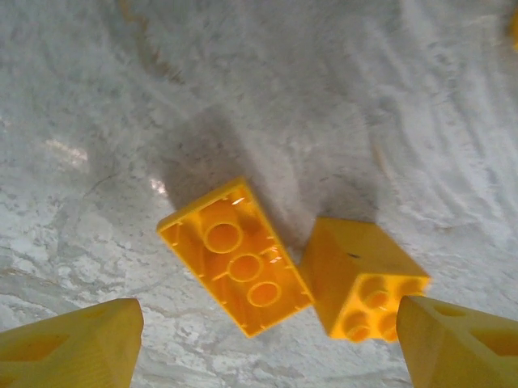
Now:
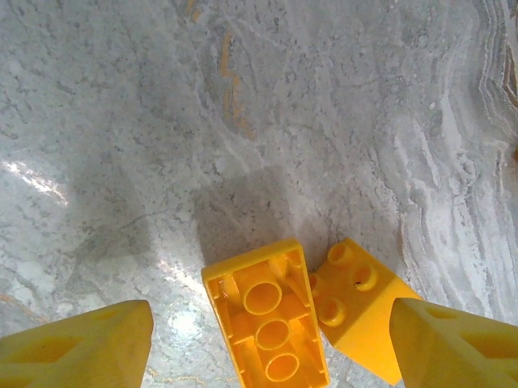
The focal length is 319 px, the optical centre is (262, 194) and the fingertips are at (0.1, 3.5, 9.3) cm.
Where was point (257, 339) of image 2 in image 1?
[230, 273]
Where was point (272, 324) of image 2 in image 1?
[241, 259]
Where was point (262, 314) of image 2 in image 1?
[226, 252]
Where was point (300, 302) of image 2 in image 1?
[265, 236]
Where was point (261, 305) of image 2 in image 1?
[223, 244]
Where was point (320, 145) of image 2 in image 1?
[257, 72]
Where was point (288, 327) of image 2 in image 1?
[258, 260]
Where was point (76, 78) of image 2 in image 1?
out of view
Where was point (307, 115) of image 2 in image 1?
[234, 42]
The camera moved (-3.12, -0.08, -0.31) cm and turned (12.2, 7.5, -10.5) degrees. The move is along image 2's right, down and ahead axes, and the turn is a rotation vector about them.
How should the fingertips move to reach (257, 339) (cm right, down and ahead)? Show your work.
Match in image 1: (230, 273)
Lens distortion: small
With the camera's turn undone = (230, 273) rotated by (-12.2, -7.5, 10.5) degrees = (161, 341)
Parallax in x = 161 - 257 = -96 px
Pixels from centre = 161 - 262 = -101 px
Depth = (focal length × move right - pixels from centre × move ahead) / parallax = (319 × (-3.12) - (-101) × (-0.31)) / (-96) = (-995.28 - 31.31) / (-96) = -1026.59 / (-96) = 10.7 cm
Right of the camera = (x - centre x) × depth / focal length = (257 - 262) × 10.7 / 319 = -0.2 cm
Down from the camera = (y - centre y) × depth / focal length = (339 - 194) × 10.7 / 319 = 4.9 cm
Offset = (right, down, depth) - fingertips = (-0.2, 4.9, 10.7) - (0.1, 3.5, 9.3) = (-0.3, 1.4, 1.4) cm
Between the fingers? no
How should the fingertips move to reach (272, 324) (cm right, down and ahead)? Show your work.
Match in image 1: (241, 259)
Lens distortion: small
With the camera's turn undone = (241, 259) rotated by (-12.2, -7.5, 10.5) degrees = (176, 326)
Parallax in x = 176 - 272 = -96 px
Pixels from centre = 176 - 262 = -86 px
Depth = (focal length × move right - pixels from centre × move ahead) / parallax = (319 × (-3.12) - (-86) × (-0.31)) / (-96) = (-995.28 - 26.66) / (-96) = -1021.94 / (-96) = 10.6 cm
Right of the camera = (x - centre x) × depth / focal length = (272 - 262) × 10.6 / 319 = 0.3 cm
Down from the camera = (y - centre y) × depth / focal length = (324 - 194) × 10.6 / 319 = 4.3 cm
Offset = (right, down, depth) - fingertips = (0.3, 4.3, 10.6) - (0.1, 3.5, 9.3) = (0.2, 0.8, 1.3) cm
Between the fingers? maybe
